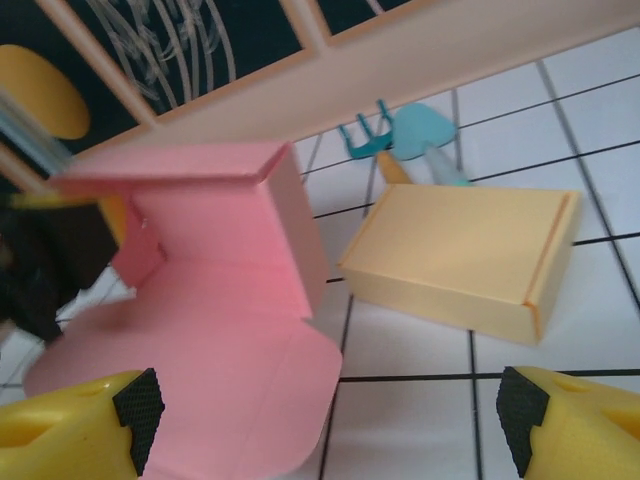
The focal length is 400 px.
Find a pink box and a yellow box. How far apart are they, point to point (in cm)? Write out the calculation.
Pink box: pixel (221, 255), depth ~ 29.4 cm
Yellow box: pixel (470, 257), depth ~ 27.0 cm
Offset across the image ~ 17.6 cm
Depth offset = 29.4 - 27.0 = 2.4 cm
Straight-line distance = sqrt(offset across the image**2 + depth offset**2) = sqrt(17.6**2 + 2.4**2) = 17.8 cm
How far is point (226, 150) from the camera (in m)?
0.220
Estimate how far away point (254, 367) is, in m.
0.221
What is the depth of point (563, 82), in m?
0.422
